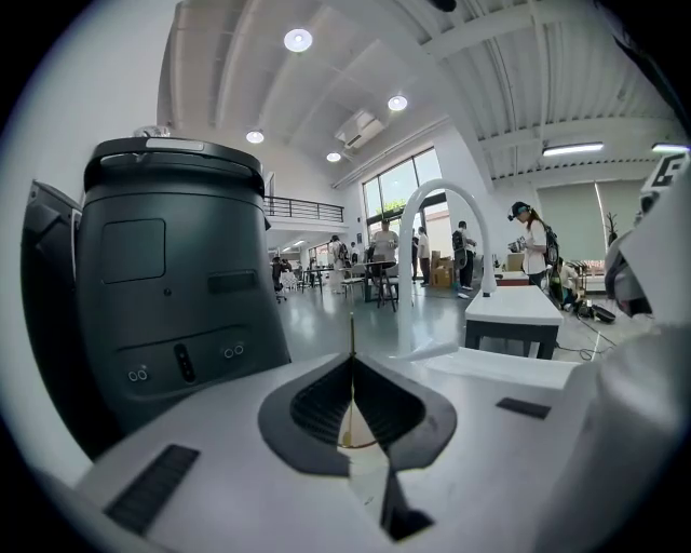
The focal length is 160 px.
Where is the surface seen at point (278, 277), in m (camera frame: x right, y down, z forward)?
(-1.600, 0.039, 3.538)

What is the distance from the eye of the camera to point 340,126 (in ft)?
12.799

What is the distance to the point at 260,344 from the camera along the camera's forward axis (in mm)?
369

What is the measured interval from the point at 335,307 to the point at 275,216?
3.525m

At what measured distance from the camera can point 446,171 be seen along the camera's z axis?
11.501 ft

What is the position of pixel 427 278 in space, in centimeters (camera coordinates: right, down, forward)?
(216.5, 7.7, 422.6)

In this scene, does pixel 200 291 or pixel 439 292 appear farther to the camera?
pixel 439 292

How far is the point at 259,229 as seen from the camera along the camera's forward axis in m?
0.419

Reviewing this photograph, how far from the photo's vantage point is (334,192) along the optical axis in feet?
19.837

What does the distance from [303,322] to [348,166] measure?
5.741 m

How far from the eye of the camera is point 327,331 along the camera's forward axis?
1952 millimetres

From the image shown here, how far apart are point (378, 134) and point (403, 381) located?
632.6 centimetres

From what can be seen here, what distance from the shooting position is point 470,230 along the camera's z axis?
3.439m

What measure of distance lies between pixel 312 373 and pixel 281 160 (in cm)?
624.1

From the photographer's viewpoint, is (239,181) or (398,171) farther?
(398,171)

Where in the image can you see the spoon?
[351,335]

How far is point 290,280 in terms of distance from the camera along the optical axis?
4783 mm

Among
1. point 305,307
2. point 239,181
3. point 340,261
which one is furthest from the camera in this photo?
point 340,261
